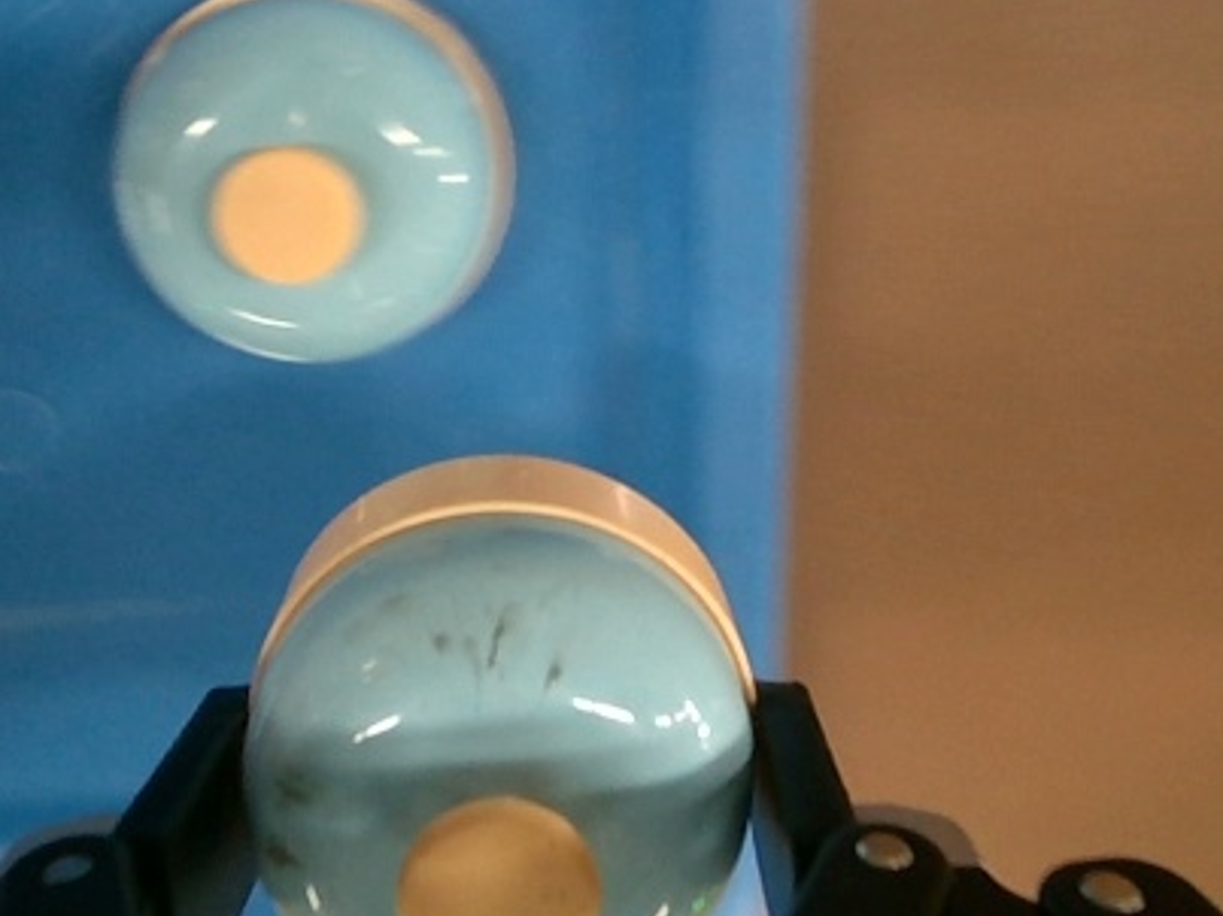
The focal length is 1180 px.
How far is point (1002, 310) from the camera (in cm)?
22.3
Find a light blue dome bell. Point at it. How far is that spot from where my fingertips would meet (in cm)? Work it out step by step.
Where the fingertips would meet: pixel (506, 732), depth ≈ 16.4 cm
Light blue dome bell: pixel (499, 738), depth ≈ 12.0 cm
Forward = object depth − fingertip depth = 12.0 − 16.4 = -4.4 cm
Right of the fingertips ≈ 0.2 cm
Down from the fingertips ≈ -1.5 cm
Straight-line distance = √(forward² + right² + down²) = √((-4.4)² + 0.2² + (-1.5)²) = 4.7 cm
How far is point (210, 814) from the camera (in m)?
0.129
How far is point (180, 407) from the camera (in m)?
0.215
